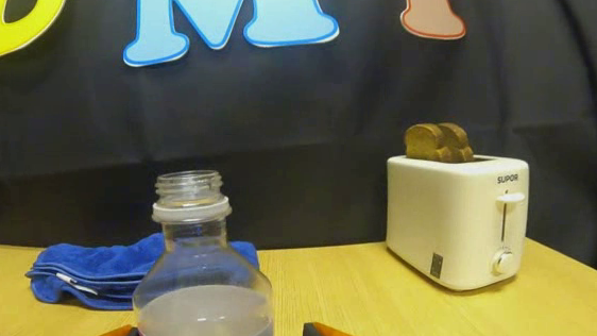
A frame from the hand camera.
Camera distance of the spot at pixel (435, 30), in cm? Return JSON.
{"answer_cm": 50.8}

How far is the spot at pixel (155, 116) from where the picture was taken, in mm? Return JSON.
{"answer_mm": 473}

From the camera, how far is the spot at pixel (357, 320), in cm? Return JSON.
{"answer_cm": 29.1}

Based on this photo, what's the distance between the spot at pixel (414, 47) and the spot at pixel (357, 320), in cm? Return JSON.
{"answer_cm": 45.6}

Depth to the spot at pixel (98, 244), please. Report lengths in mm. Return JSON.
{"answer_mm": 493}

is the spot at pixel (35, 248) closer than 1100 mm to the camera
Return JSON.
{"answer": true}

